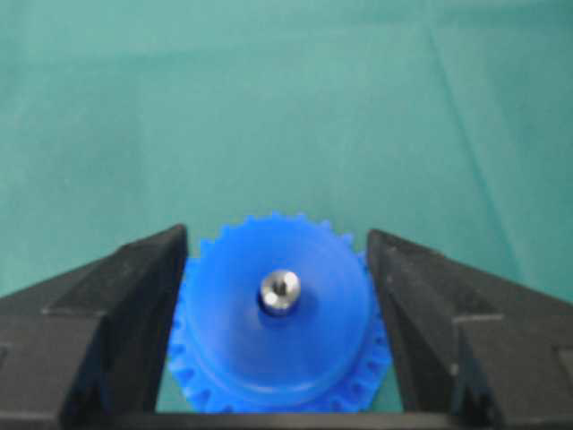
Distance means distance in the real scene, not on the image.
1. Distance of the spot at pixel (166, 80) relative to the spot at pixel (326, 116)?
About 3.2 inches
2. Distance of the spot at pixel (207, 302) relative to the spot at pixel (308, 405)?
About 1.8 inches
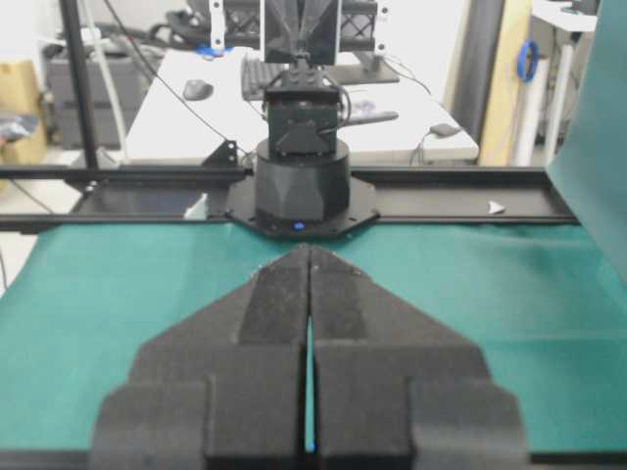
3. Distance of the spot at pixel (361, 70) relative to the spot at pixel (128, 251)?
About 38.0 inches
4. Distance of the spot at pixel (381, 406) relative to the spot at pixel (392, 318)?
About 1.1 inches
